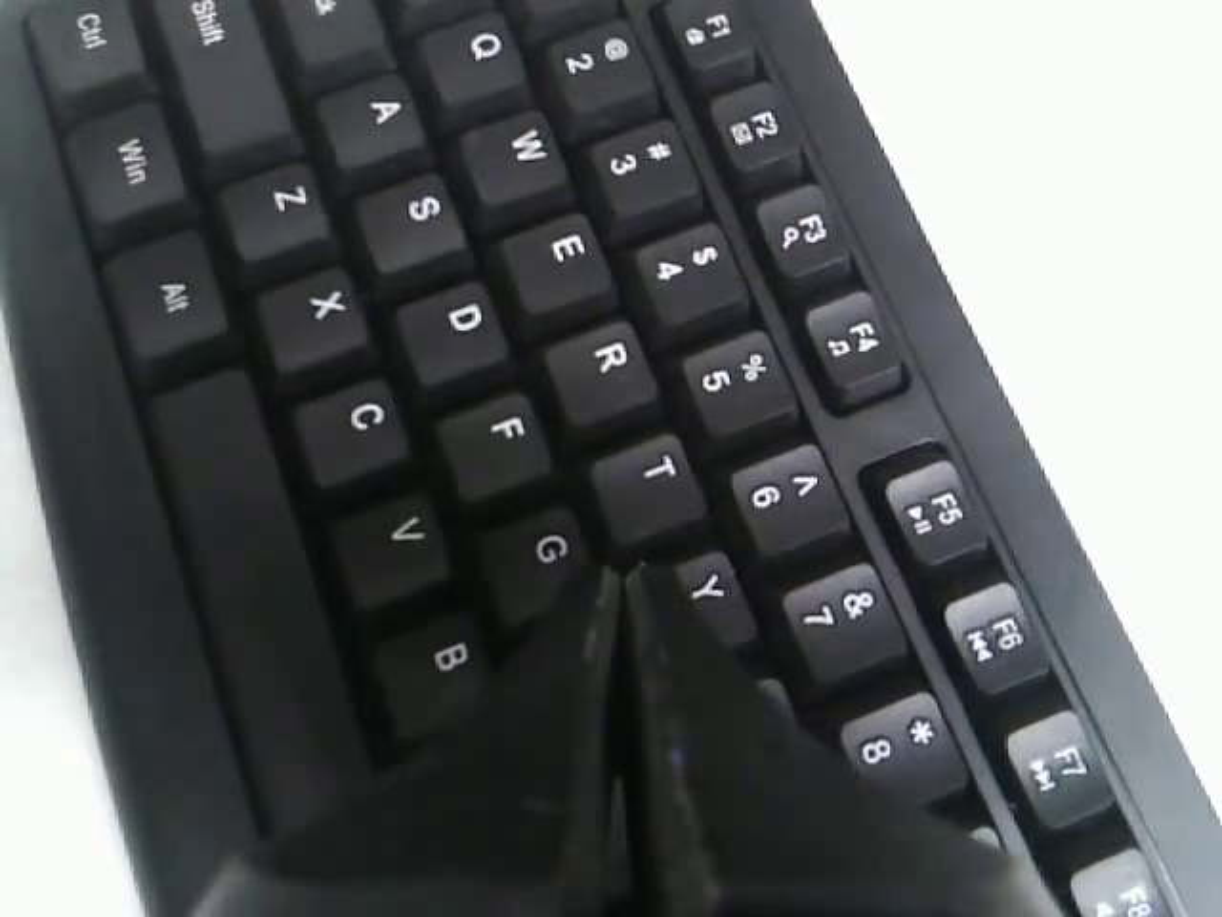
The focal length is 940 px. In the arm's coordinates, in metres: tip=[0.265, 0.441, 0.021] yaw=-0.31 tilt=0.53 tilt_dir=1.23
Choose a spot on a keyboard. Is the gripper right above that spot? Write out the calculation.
Keyboard: at (417, 306)
Spot straight below the gripper: (616, 673)
Error right in the picture ≈ -0.031 m
Error up in the picture ≈ 0.054 m
Picture right, in the arm's axes = (cos(yaw), sin(yaw)) = (cos(-0.31), sin(-0.31)) = (0.952, -0.305)
Picture up, in the arm's axes = (-sin(yaw), cos(yaw)) = (0.305, 0.952)
Move = error right × picture right + error up × picture up = -0.031 × (0.952, -0.305) + 0.054 × (0.305, 0.952) = (-0.013, 0.061) m
Target = tip + move = (0.265, 0.441) + (-0.013, 0.061) = (0.252, 0.502) m
Length of the move = √((-0.013)² + 0.061²) = 0.062 m
Lined up (within 0.02 m)? 0.062 ≥ 0.02, so no
